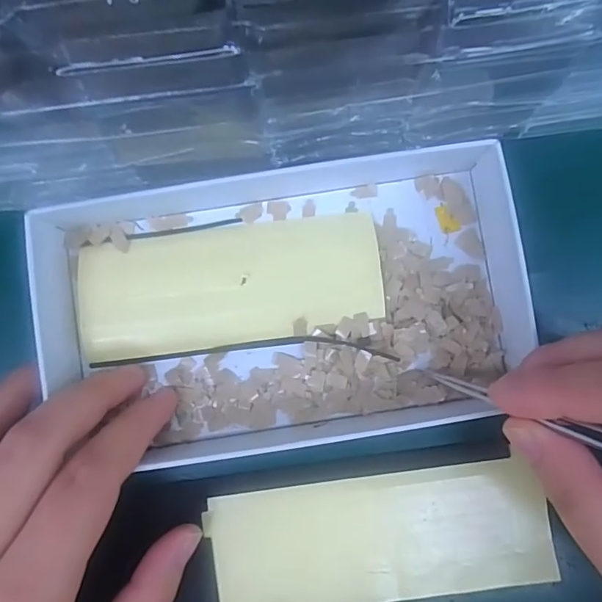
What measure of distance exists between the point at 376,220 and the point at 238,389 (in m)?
0.089

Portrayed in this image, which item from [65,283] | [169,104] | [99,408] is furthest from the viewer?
[65,283]

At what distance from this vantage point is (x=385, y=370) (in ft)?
0.622

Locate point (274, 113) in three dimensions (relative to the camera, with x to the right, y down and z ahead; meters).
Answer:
(-0.008, -0.057, 0.145)

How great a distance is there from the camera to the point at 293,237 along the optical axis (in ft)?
0.638

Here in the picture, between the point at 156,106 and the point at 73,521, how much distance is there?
12.4cm

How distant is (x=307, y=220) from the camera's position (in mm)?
196

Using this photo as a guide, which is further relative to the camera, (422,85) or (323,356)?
(323,356)

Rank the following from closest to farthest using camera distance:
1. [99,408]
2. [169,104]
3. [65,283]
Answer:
[169,104], [99,408], [65,283]

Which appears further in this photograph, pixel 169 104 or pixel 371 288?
pixel 371 288

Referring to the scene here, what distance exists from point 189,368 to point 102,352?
0.034 metres

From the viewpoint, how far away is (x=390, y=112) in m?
0.155

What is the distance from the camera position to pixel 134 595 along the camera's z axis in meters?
0.163

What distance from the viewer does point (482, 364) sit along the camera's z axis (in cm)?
18.9

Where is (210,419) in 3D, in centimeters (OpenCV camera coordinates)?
(-3.6, 4.7, 19.1)

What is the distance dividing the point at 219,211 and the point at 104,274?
2.05 inches

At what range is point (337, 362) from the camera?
190mm

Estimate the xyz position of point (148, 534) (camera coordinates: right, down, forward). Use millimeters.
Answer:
(-56, 86, 176)

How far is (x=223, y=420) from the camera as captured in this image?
0.190 meters

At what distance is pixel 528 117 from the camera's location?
6.87 inches

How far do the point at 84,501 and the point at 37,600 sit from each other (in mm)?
27
